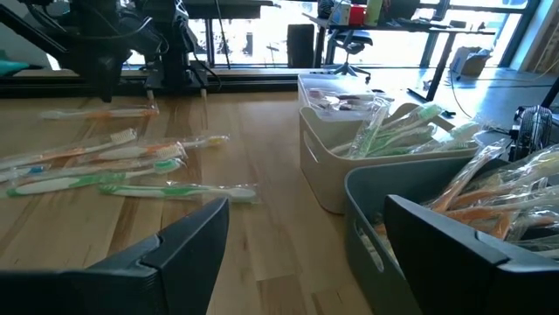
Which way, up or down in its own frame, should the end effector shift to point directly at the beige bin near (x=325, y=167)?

The gripper should go down.

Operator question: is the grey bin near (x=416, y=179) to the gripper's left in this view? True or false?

false

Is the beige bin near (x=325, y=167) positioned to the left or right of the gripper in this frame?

Right, that's it.

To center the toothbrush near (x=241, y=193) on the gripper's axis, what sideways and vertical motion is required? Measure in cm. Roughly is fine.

You'd move 6 centimeters left and 10 centimeters down.

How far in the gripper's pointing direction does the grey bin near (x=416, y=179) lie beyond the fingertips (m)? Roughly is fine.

0.17 meters along the approach axis.

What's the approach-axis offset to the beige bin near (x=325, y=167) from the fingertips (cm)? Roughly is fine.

Still 18 centimeters.

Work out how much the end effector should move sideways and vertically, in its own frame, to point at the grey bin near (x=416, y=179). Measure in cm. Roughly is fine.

Shift 13 centimeters right and 7 centimeters down.

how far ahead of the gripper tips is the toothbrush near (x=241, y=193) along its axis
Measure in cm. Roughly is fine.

It's 21 centimeters.

